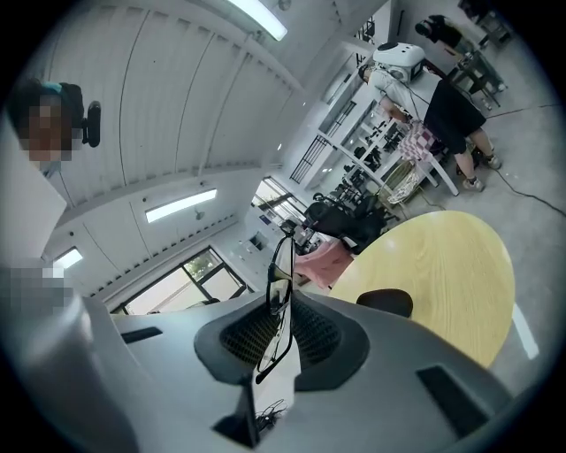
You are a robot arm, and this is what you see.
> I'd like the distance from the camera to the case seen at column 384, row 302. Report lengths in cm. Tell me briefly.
The range from the camera to the case seen at column 384, row 302 is 24.6cm.
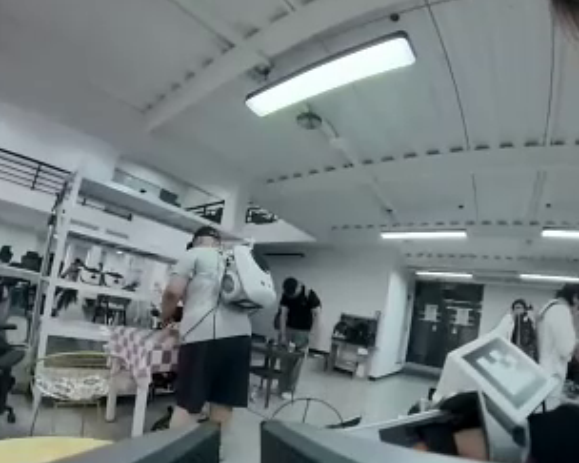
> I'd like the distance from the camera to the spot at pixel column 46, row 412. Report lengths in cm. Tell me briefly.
The range from the camera to the spot at pixel column 46, row 412 is 131.1cm.
